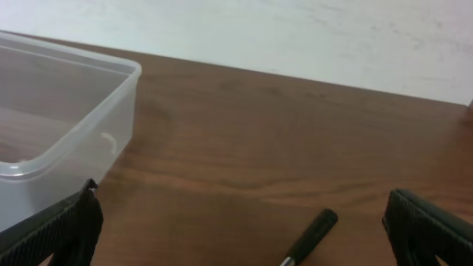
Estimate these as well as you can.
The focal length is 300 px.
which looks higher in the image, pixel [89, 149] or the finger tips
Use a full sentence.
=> In the image, pixel [89, 149] appears higher than the finger tips.
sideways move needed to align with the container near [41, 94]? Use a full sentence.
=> The horizontal offset in the image from the tool tip to the container is 25.4 centimeters left.
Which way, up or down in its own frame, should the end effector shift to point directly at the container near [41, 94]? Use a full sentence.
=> In the tool frame, pointing straight at the container near [41, 94] requires the gripper to move down.
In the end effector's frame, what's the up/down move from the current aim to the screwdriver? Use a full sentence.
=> In the gripper frame, the screwdriver's up/down displacement from the approach line is 17.0 centimeters down.
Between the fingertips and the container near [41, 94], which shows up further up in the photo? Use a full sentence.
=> The container near [41, 94] is further up in the photo.
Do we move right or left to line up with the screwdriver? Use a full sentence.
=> The screwdriver lies to the gripper's right.
